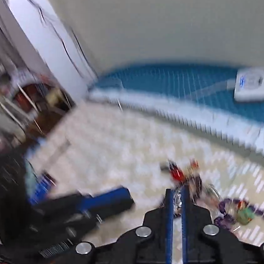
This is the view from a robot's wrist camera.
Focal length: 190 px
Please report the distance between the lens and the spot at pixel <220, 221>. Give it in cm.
17.6 centimetres
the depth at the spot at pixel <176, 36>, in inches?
15.4 inches
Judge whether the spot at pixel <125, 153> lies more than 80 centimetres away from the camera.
No
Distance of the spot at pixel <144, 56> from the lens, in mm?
523 millimetres
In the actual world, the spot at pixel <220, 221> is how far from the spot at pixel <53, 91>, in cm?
75.9 centimetres
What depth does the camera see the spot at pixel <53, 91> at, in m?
0.745 metres
